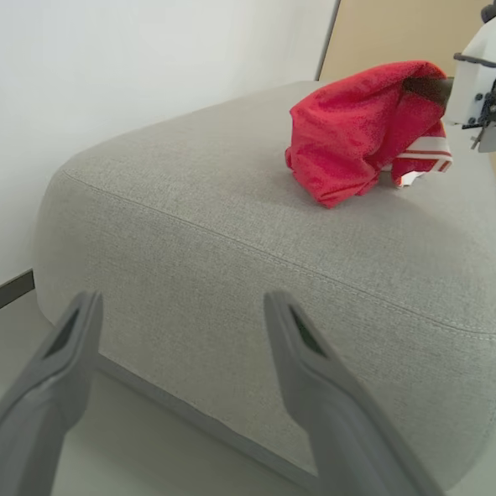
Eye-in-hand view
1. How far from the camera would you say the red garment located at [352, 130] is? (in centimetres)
39.9 centimetres
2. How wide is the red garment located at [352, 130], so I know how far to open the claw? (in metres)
0.106 metres
